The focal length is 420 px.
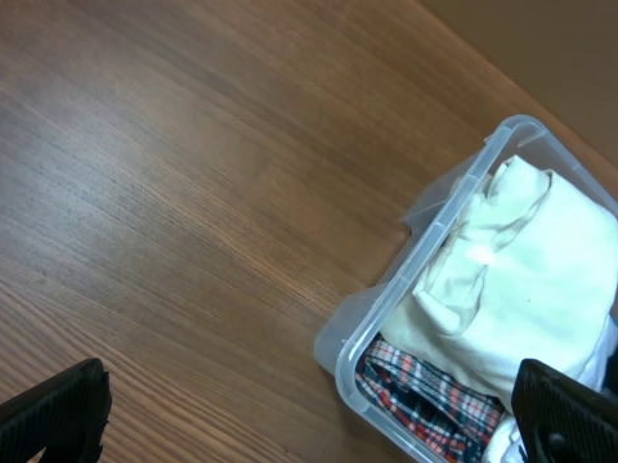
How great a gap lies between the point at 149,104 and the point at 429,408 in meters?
0.384

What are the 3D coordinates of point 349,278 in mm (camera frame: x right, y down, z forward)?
(41, 47, 421)

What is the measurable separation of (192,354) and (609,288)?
0.349m

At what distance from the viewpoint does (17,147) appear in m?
0.357

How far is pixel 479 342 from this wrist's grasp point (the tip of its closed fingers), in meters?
0.230

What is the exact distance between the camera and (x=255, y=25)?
0.439 metres

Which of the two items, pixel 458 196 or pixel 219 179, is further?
pixel 219 179

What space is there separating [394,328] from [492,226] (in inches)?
4.52

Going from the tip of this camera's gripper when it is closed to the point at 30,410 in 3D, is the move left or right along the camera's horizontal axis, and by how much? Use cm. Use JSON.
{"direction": "left", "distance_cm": 4.7}

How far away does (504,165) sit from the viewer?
1.104 feet

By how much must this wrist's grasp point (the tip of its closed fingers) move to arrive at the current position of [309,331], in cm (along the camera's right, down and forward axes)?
(0.0, 6.1, 30.5)

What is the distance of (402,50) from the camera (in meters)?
0.486

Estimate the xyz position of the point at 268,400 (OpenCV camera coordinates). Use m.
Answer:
(-0.037, 0.154, 0.380)

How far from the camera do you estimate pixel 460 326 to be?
29.0 cm

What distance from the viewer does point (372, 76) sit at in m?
0.468

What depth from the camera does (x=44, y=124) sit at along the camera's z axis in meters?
0.366

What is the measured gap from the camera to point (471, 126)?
49.5 centimetres

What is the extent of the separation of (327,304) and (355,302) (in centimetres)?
3.6

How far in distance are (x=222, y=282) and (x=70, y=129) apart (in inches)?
7.52

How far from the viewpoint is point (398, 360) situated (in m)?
0.352

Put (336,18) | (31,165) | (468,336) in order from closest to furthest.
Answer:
(468,336)
(31,165)
(336,18)

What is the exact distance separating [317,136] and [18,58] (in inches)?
10.97

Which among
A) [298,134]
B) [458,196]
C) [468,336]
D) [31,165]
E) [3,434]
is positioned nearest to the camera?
[3,434]

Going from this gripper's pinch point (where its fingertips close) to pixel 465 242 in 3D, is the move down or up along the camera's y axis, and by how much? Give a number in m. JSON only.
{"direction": "up", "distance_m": 0.025}

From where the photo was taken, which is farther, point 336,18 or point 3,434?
point 336,18

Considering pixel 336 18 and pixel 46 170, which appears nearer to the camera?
pixel 46 170

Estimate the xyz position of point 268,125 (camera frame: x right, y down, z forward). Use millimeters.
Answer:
(-41, -107, 424)
